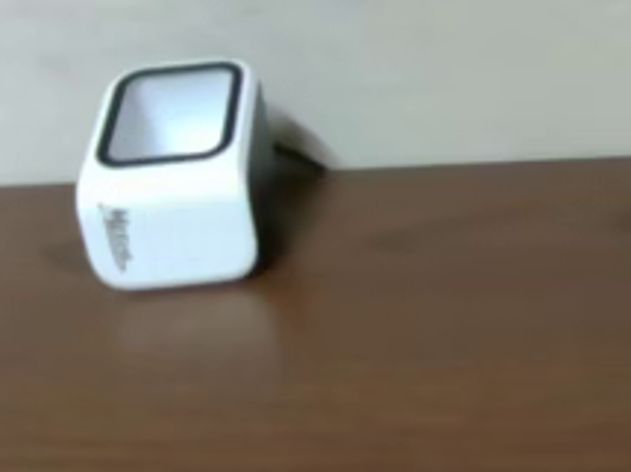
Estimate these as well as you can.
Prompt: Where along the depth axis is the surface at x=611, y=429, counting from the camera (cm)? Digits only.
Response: 36.1

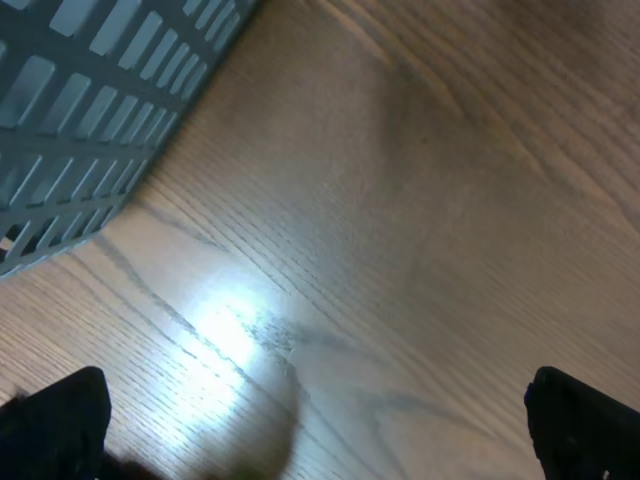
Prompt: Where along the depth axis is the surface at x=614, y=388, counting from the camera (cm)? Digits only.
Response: 32.7

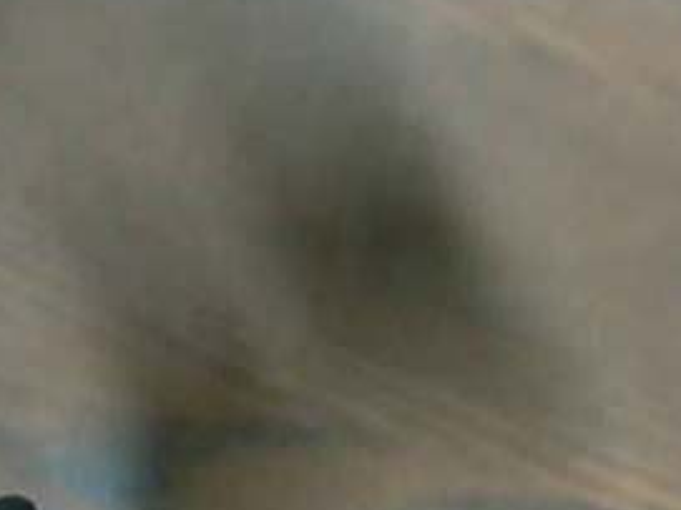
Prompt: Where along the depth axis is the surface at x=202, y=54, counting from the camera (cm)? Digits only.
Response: 32.5

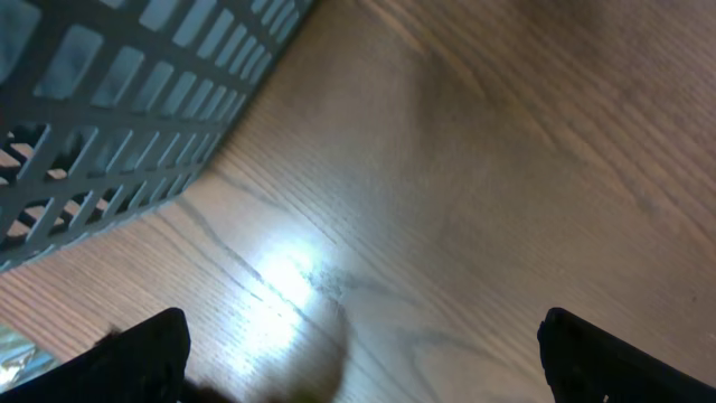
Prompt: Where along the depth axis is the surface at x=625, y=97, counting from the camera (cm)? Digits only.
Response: 30.3

